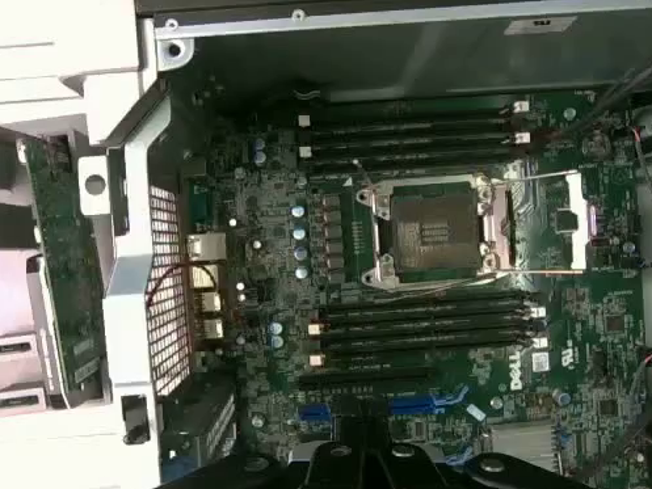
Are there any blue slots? Yes, near the bottom.
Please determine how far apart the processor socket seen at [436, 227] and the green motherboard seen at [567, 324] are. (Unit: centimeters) 11.4 centimetres
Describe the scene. The inside of a computer case is seen from above, with a large green circuit board full of slots, chips and capacitors. A square socket with a metal frame sits between two groups of long dark slots. Pale metal case parts are on the left, and dark gripper parts show at the bottom edge.
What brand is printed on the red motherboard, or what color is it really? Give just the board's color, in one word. Green
